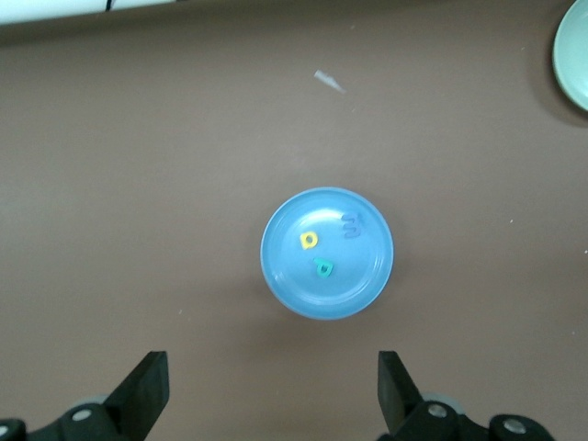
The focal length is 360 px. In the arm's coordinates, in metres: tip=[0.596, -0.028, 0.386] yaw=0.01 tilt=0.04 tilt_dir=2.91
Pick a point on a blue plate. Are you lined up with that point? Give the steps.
Blue plate: at (327, 247)
Spot straight below the gripper: (301, 245)
Offset right in the picture ≈ 0.040 m
Offset up in the picture ≈ -0.004 m
Picture right, in the arm's axes = (cos(yaw), sin(yaw)) = (cos(0.01), sin(0.01)) = (1.000, 0.010)
Picture up, in the arm's axes = (-sin(yaw), cos(yaw)) = (-0.010, 1.000)
Move = offset right * picture right + offset up * picture up = 0.040 * (1.000, 0.010) + (-0.004) * (-0.010, 1.000) = (0.040, -0.004) m
Goal = tip + move = (0.596, -0.028) + (0.040, -0.004) = (0.636, -0.032) m
Length of the move = sqrt(0.040^2 + (-0.004)^2) = 0.040 m
Lined up (within 0.02 m)? 0.040 >= 0.02, so no
